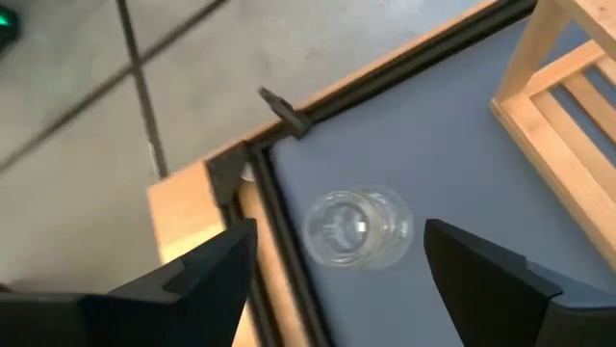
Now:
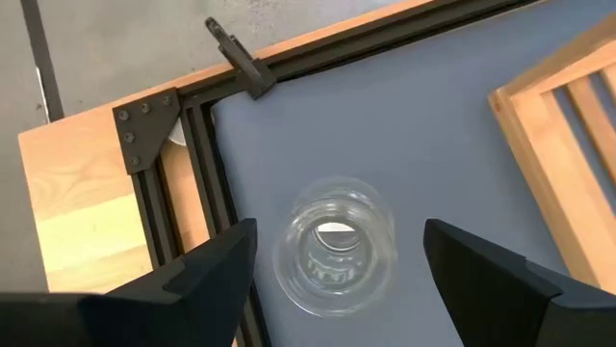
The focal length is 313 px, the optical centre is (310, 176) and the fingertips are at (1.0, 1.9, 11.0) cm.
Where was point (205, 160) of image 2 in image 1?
[267, 189]
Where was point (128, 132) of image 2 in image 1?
[215, 177]
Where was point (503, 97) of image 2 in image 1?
[498, 105]
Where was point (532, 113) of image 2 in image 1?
[524, 114]
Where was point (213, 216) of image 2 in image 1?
[278, 233]
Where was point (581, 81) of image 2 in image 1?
[573, 78]
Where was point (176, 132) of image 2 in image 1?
[246, 172]
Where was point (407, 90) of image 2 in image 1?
[419, 112]
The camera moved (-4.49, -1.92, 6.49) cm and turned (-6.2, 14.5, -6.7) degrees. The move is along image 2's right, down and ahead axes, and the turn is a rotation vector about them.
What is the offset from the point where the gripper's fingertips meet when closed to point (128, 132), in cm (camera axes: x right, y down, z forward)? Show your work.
Match in image 1: (215, 177)
Lens distortion: small
With the camera's turn undone = (215, 177) rotated by (6.2, -14.5, 6.7) degrees = (121, 123)
Parallax in y = 123 − 132 = -9 px, too small to triangulate
Estimated depth ≈ 26.0 cm
Right of the camera ≈ -15.3 cm
Down from the camera ≈ -3.7 cm
From the fingertips = (right, down, depth) − fingertips = (-15.3, -3.7, 26.0) − (1.0, 1.9, 11.0) = (-16.3, -5.6, 15.0) cm
Between the fingers? no
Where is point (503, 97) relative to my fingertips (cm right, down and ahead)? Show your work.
Match in image 1: (498, 105)
Lens distortion: small
With the camera's turn undone = (498, 105) rotated by (6.2, -14.5, 6.7) degrees = (414, 95)
Parallax in x = 414 − 503 = -89 px
Pixels from centre = 414 − 310 = 104 px
Depth = (focal length × move right − pixels from centre × move ahead) / parallax = (313 × (-4.49) − 104 × 6.49) / (-89) = (-1405.37 − 674.96) / (-89) = -2080.33 / (-89) = 23.4 cm
Right of the camera ≈ 14.6 cm
Down from the camera ≈ -6.0 cm
From the fingertips = (right, down, depth) − fingertips = (14.6, -6.0, 23.4) − (1.0, 1.9, 11.0) = (13.6, -7.9, 12.4) cm
Between the fingers? no
